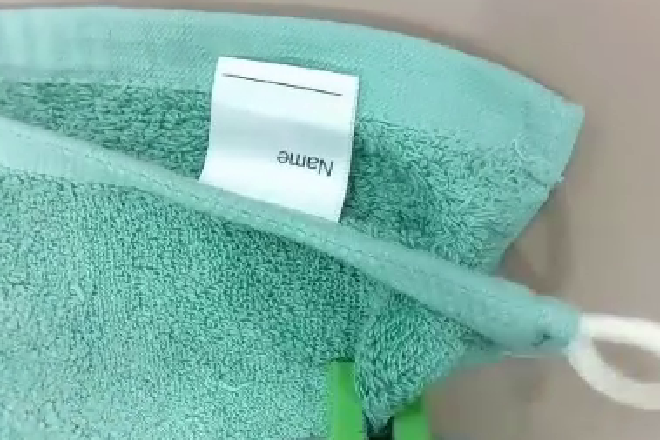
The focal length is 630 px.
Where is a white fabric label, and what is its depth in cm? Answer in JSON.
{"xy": [282, 119], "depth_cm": 13.0}
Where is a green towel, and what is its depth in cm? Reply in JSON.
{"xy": [61, 331], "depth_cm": 14.8}
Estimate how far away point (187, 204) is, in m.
0.13
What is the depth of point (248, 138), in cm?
13.2
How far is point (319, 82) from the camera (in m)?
0.13
